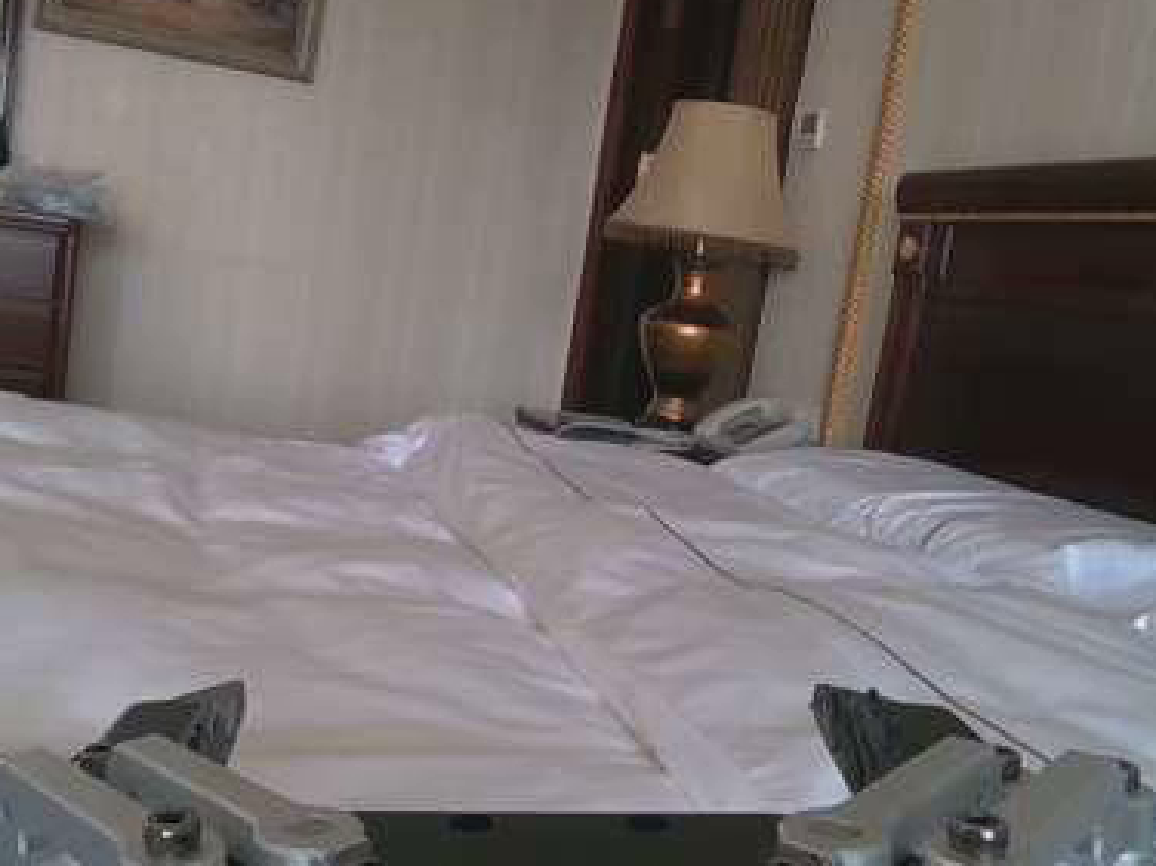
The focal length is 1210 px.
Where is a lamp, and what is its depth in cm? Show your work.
Position in the image: (704, 198)
Edges: (679, 103), (717, 362)
Size in pixels = sqrt((717 - 679)^2 + (362 - 103)^2) = 262 px
True size: about 57.5 cm
Distance from the camera = focal length * true size / size in pixels = 1210 * 57.5 / 262 = 265.6 cm
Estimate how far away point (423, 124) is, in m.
3.80
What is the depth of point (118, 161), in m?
3.58
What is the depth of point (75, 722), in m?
0.69
